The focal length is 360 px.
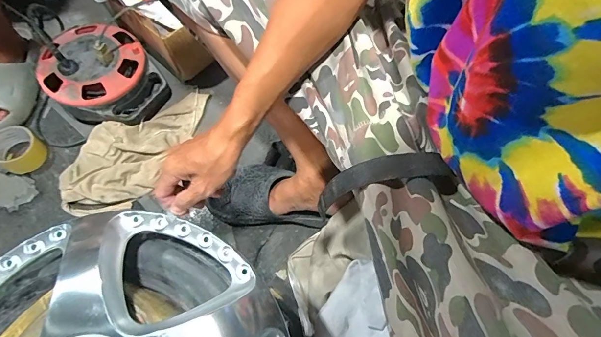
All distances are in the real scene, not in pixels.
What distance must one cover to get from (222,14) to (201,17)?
43mm

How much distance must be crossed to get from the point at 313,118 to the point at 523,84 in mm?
258

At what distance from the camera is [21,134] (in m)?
0.745

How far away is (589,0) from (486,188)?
0.134 m

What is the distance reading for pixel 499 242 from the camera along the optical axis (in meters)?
0.266

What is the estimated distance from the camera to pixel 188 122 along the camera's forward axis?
0.770 metres

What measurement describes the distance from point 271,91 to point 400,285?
0.240 meters

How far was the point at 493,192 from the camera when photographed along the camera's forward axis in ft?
0.812

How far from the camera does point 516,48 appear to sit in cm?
17.9

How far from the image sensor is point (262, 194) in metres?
0.622

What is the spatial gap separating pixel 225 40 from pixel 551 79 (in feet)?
1.302

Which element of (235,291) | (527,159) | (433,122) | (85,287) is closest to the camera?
(527,159)

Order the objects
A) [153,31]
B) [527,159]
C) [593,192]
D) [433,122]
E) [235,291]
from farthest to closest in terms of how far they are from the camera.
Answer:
[153,31] > [235,291] > [433,122] > [527,159] > [593,192]

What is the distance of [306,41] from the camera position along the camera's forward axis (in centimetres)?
37.4

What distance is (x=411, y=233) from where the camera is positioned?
0.953 feet

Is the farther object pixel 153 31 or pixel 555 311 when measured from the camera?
pixel 153 31

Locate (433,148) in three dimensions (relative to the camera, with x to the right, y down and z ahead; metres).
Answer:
(0.125, -0.019, 0.335)

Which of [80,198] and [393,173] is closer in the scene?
[393,173]

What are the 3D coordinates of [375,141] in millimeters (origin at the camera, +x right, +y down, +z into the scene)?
(70, -25, 335)

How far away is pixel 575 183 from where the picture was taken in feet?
0.639

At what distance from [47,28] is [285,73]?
2.708ft

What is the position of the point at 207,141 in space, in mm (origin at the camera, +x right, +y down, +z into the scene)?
(-105, -31, 409)

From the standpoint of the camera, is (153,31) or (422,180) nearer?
(422,180)
